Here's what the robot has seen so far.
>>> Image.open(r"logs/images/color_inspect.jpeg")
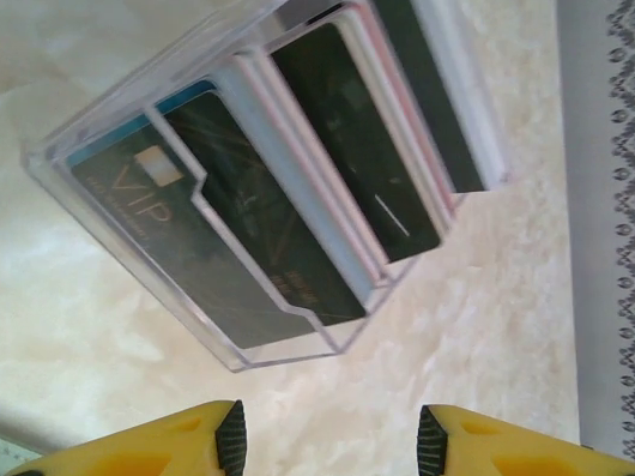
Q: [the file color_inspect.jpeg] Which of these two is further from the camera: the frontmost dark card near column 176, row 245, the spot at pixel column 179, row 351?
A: the spot at pixel column 179, row 351
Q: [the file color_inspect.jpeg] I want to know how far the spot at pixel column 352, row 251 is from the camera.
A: 14.8 cm
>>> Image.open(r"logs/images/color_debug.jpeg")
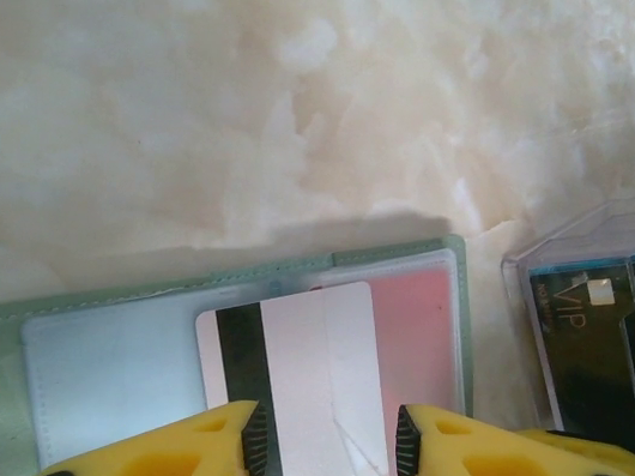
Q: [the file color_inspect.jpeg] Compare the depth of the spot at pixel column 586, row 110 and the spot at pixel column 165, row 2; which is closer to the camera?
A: the spot at pixel column 165, row 2
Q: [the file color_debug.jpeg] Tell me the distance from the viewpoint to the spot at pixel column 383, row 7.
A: 17.7 cm
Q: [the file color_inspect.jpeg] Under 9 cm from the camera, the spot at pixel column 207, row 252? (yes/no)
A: no
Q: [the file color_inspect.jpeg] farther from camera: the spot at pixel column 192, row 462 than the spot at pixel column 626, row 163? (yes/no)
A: no
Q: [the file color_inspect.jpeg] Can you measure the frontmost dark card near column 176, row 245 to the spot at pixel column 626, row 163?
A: 49.7 cm
